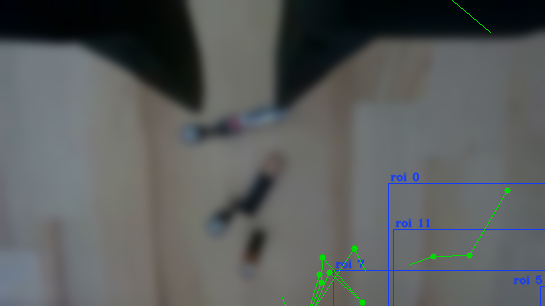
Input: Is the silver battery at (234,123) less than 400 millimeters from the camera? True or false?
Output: true
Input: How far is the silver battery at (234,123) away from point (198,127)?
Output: 32 millimeters or so.
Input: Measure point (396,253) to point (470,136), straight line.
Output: Around 88 millimeters, point to point.
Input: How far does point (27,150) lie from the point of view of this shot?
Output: Roughly 206 millimeters from the viewpoint.
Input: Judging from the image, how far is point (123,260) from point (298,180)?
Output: Looks like 143 millimeters.
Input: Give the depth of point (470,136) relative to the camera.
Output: It's about 174 millimeters away.
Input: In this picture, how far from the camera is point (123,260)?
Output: 210 millimeters.
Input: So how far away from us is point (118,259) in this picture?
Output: Somewhere near 211 millimeters.
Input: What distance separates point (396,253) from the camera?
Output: Looks like 189 millimeters.
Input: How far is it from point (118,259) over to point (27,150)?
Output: Looks like 103 millimeters.
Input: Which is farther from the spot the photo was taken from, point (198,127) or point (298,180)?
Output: Point (298,180) is the farther one.
